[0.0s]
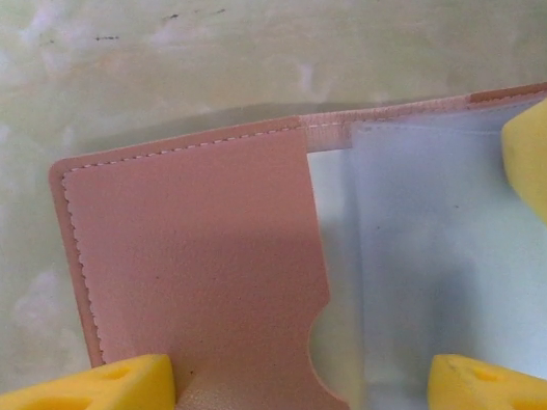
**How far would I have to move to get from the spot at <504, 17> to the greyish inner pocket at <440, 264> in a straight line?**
66 mm

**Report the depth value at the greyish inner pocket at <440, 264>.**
98 mm

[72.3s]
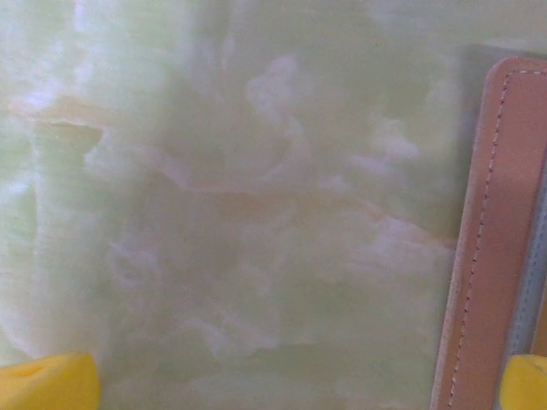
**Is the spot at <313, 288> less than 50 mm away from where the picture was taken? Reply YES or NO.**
NO

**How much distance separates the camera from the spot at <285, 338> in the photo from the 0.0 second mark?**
94 mm

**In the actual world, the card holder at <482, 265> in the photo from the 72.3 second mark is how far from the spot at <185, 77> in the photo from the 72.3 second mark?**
82 mm

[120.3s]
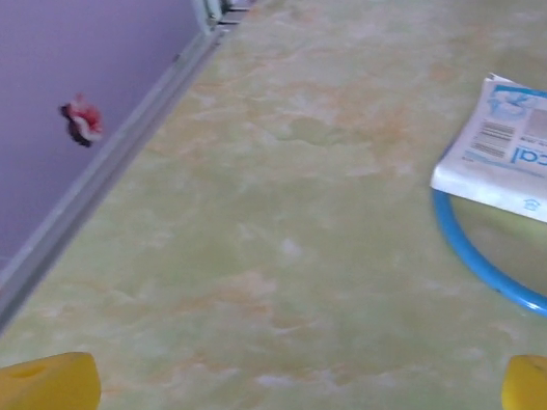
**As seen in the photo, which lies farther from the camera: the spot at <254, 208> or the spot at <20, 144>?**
The spot at <20, 144>

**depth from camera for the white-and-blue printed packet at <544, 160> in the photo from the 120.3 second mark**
212 mm

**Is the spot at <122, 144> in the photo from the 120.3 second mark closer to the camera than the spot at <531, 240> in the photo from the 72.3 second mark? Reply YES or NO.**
NO

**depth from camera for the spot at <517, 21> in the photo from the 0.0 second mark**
103 mm

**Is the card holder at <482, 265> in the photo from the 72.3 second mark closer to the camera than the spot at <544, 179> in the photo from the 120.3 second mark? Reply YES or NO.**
YES

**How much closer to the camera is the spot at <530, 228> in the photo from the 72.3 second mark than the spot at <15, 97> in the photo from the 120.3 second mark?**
204 mm

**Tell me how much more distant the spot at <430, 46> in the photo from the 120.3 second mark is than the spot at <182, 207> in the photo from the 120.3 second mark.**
76 mm

